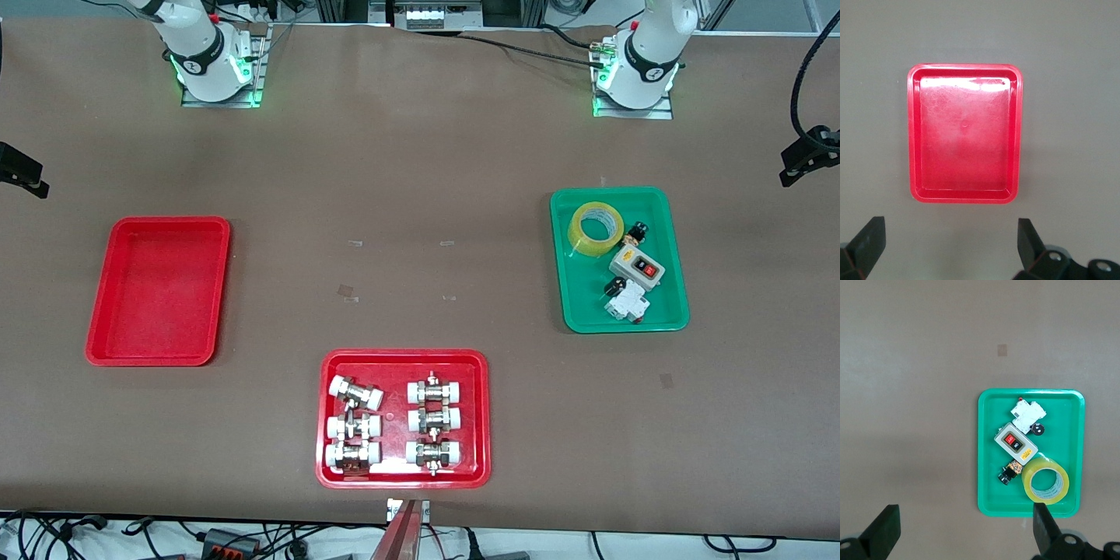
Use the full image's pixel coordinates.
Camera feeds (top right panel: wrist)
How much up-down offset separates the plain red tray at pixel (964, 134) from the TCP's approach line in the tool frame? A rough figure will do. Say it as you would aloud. three centimetres up
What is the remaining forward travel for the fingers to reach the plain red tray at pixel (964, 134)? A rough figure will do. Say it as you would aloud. forty centimetres
